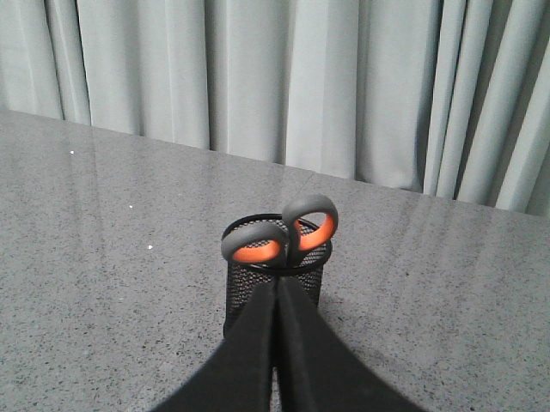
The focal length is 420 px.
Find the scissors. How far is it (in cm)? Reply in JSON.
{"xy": [287, 252], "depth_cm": 30.3}
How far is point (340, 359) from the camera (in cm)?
7.5
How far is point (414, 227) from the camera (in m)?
0.581
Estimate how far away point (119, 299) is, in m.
0.394
